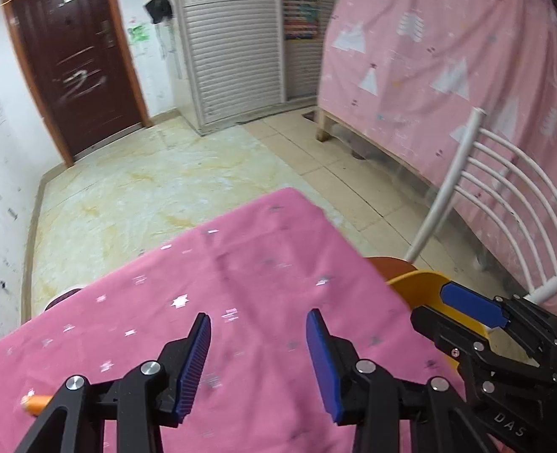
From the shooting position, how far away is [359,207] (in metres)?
1.358

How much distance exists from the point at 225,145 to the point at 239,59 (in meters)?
0.670

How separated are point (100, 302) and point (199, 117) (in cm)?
181.5

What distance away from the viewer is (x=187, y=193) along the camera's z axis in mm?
1435

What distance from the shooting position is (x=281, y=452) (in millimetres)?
131

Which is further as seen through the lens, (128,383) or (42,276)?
(42,276)

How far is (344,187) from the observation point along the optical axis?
4.790 feet

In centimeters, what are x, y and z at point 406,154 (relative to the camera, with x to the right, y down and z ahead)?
(67.1, -39.0, 121.4)

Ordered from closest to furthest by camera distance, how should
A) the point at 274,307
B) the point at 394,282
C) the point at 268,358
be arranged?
1. the point at 268,358
2. the point at 274,307
3. the point at 394,282

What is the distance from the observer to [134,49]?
1.522 m

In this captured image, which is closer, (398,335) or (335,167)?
(398,335)

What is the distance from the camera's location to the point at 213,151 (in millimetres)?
1704

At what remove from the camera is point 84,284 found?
3.383 feet

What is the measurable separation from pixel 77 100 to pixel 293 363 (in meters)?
2.464

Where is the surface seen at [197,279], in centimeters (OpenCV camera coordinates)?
(-7.4, 4.8, 22.6)

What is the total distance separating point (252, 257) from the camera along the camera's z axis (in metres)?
0.242

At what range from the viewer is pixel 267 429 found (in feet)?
0.469

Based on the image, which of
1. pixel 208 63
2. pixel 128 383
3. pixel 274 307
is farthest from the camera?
pixel 208 63

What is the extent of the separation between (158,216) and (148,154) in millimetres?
738

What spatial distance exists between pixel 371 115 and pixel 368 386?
58.20 inches

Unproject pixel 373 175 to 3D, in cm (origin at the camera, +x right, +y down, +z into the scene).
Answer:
(59.6, -32.8, 154.2)

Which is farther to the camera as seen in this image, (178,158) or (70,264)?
(178,158)

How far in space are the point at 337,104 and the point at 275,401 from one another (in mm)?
1601
